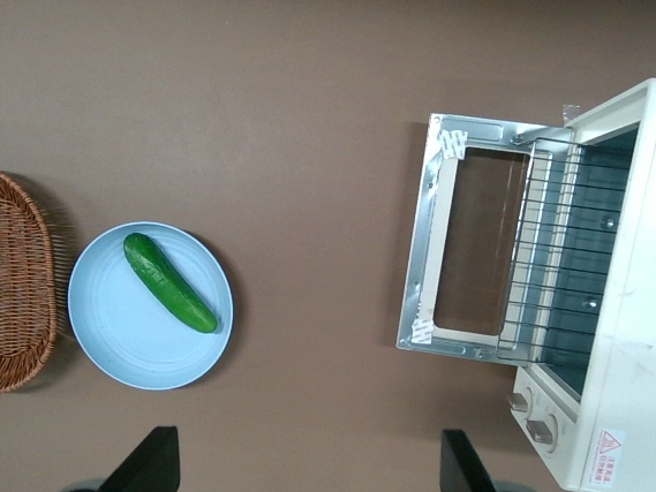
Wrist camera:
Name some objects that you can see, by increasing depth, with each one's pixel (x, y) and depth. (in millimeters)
green cucumber: [146, 259]; 564 mm
blue plate: [119, 324]; 614 mm

